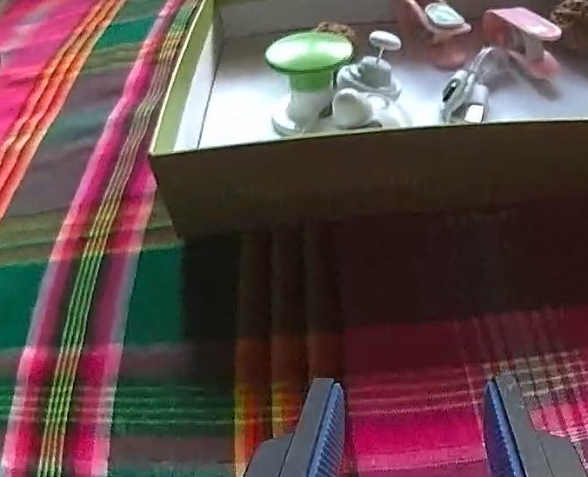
Operator: How far does the spot at [477, 440] lie from the point of view of this shot? Answer in a sentence.
Robot: The depth is 121 mm.
Operator: Measure how far the spot at [218, 278] and the spot at [3, 314] are from each other. Tell me briefly.
Robot: About 83 mm, straight-line.
Operator: between the spot at [3, 314] and the spot at [161, 378] which is further from camera
Answer in a sentence.
Robot: My answer is the spot at [3, 314].
Operator: Any idea how far the spot at [435, 88] is from the spot at [161, 378]? Tell me briefly.
Robot: About 161 mm apart.
Operator: please estimate depth for the spot at [385, 3]
Tell me briefly.
Robot: 257 mm or so.
Operator: Roughly how far is the spot at [138, 140] from the spot at [477, 440] in the actual scene? Tell me briefly.
Robot: About 179 mm.
Operator: Could you check if the spot at [435, 88] is closer to the camera than 100 mm? Write 1 for yes and 0 for no.
Robot: 0
Operator: Which is the more faraway one, the spot at [138, 140] or the spot at [218, 278]? Answer in a sentence.
Robot: The farther one is the spot at [138, 140].
